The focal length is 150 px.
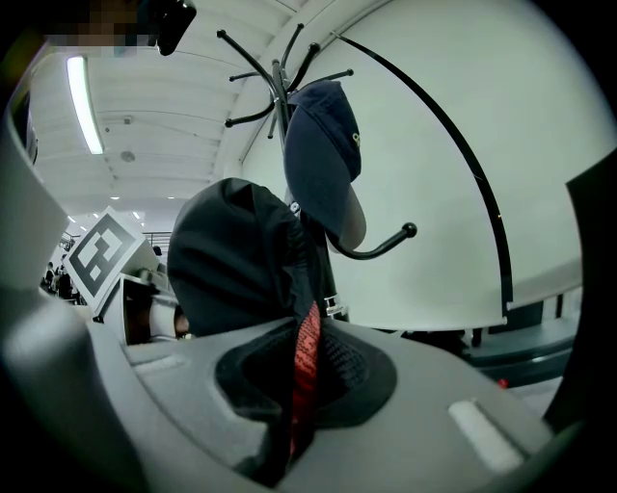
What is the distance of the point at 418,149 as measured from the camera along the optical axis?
0.344 m

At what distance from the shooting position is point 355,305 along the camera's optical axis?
1.763 feet

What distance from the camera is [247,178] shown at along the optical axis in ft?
4.845

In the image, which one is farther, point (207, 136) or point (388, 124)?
point (207, 136)

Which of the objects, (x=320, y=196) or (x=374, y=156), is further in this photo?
(x=374, y=156)

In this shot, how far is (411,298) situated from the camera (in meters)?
0.385

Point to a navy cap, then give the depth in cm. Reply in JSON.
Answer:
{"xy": [323, 145], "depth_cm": 12.0}

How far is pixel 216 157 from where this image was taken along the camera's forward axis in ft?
5.854

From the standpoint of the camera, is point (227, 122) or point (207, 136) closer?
point (227, 122)

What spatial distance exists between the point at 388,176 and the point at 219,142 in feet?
7.457

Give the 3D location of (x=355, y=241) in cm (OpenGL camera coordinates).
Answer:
(8.7, 0.8, -27.1)

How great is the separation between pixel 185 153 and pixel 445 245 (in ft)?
9.198

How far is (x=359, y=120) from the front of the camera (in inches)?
19.08

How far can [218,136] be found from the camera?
1483mm

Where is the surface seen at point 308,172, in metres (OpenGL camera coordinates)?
(-0.001, 0.063, -0.117)

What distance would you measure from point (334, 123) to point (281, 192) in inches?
34.37

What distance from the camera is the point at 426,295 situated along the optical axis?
351 mm

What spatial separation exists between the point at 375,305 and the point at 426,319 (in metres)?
0.177
